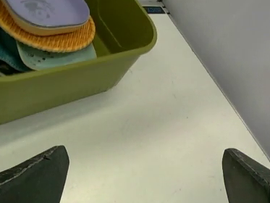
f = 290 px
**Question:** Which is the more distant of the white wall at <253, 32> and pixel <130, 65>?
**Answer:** The white wall at <253, 32>.

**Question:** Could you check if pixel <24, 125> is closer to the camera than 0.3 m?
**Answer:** No.

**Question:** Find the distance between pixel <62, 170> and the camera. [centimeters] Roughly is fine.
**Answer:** Around 15 cm.

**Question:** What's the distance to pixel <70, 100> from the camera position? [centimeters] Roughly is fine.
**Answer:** I'd estimate 58 cm.

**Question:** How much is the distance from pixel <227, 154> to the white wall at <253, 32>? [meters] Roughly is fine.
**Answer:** Around 0.76 m, point to point.

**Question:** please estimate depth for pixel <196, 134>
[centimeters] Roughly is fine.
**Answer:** Its depth is about 71 cm.

